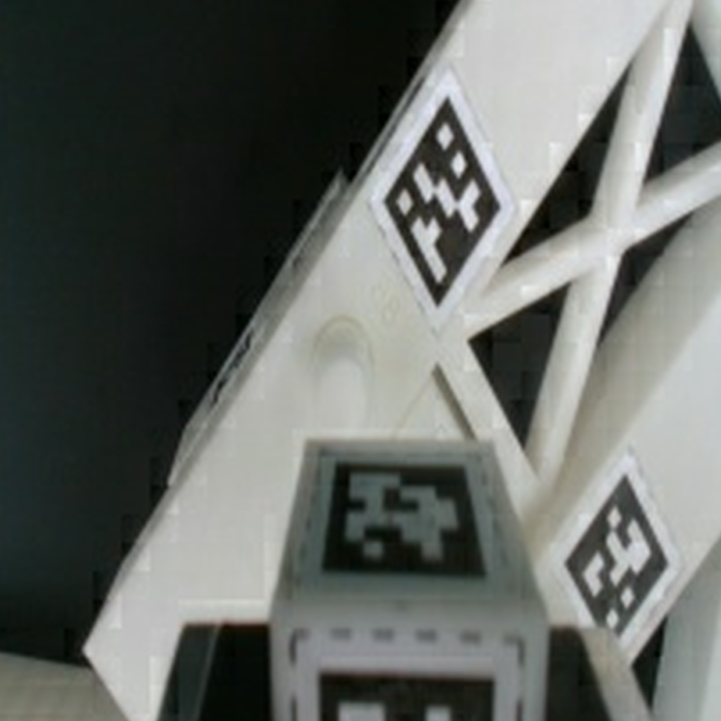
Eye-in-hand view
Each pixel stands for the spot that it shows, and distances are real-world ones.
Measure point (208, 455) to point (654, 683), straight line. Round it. 23 centimetres
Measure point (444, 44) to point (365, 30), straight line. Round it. 10 centimetres
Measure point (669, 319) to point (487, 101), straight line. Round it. 6 centimetres
